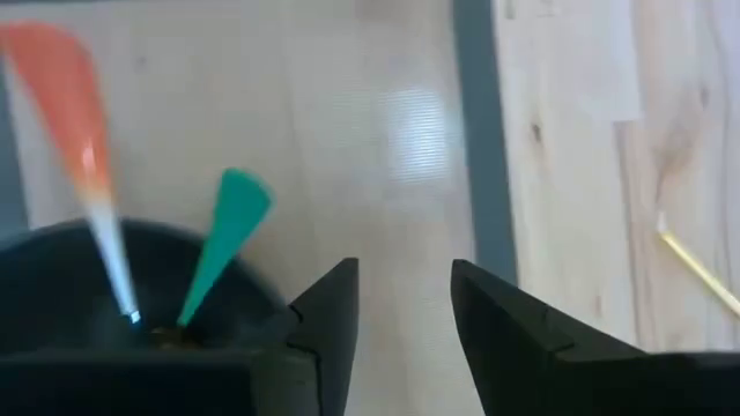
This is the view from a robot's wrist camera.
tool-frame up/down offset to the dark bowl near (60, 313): down 6.2 centimeters
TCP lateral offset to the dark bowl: left 17.2 centimeters
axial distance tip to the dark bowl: 6.5 centimeters
